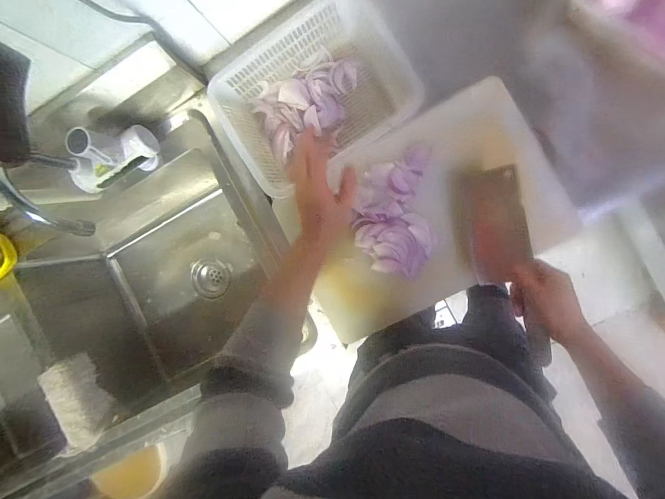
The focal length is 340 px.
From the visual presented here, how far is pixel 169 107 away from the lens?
2.225 feet

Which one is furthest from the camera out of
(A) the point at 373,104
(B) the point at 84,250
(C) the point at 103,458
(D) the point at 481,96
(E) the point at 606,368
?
(B) the point at 84,250

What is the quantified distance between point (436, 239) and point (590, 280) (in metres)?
1.064

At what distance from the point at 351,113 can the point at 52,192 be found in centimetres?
54.7

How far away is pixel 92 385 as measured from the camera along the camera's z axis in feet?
2.463

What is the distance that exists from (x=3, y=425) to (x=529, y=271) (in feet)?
4.515

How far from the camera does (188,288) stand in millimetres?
949

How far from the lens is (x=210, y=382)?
0.402m

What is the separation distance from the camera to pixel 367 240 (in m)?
0.575

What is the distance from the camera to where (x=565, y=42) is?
0.549m

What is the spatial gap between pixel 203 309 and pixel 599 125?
974 millimetres

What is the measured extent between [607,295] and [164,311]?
1.490 metres

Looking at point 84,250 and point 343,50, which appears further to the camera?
point 84,250

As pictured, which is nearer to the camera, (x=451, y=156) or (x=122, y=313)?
(x=451, y=156)

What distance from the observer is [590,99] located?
0.532m

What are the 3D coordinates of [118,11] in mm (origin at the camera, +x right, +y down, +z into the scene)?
(-300, -336, 481)

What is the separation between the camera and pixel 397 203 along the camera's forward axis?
57.4 cm

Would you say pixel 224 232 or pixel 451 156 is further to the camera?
pixel 224 232

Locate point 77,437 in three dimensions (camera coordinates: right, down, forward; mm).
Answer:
(-504, 372, 715)

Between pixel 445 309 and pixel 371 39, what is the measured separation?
984 mm

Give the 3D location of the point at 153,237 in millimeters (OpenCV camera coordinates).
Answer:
(-492, -35, 967)

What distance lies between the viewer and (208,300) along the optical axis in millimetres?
969

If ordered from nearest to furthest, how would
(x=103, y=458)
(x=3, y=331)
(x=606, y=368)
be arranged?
(x=606, y=368), (x=103, y=458), (x=3, y=331)
